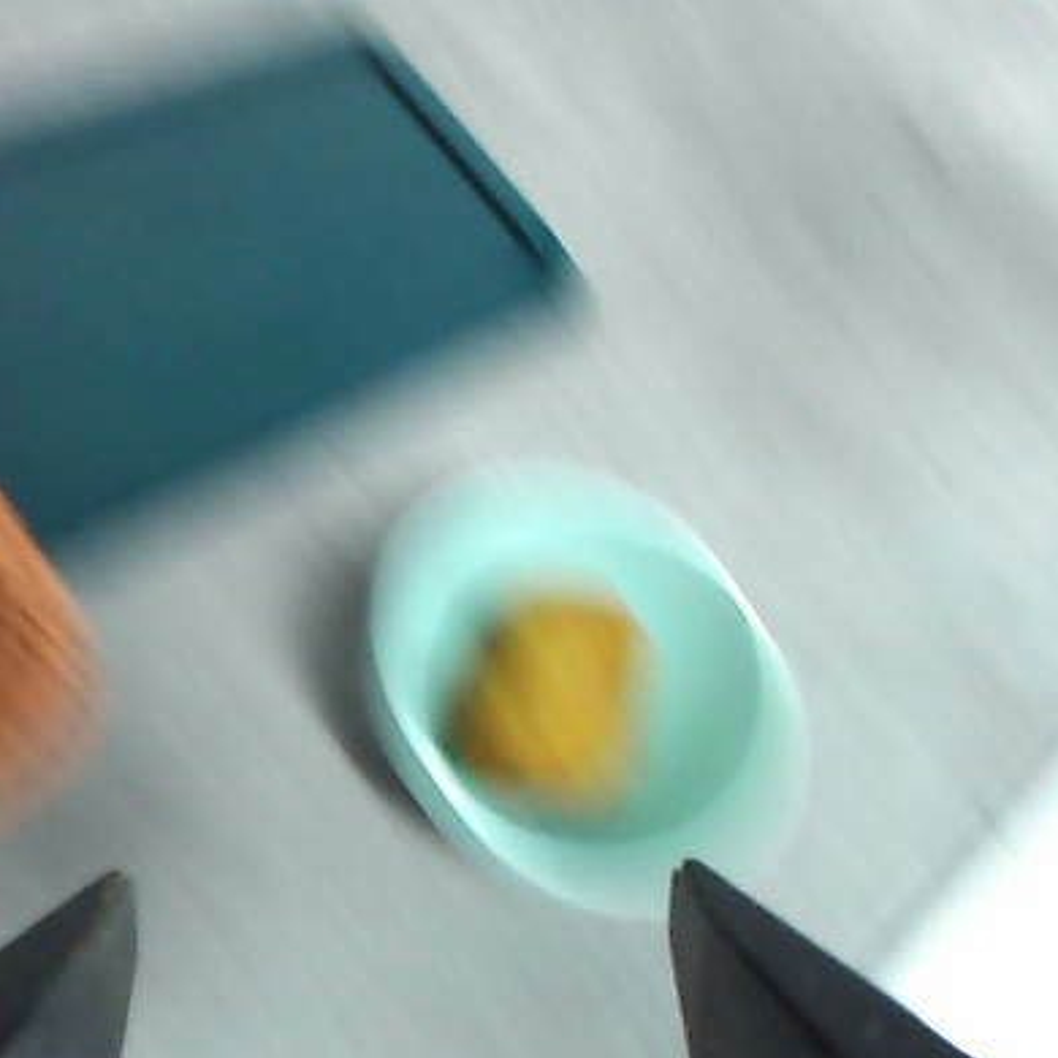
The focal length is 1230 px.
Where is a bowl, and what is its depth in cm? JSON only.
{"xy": [722, 766], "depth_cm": 34.9}
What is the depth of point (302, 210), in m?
0.440
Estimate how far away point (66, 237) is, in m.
0.400
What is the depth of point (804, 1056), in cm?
8.8
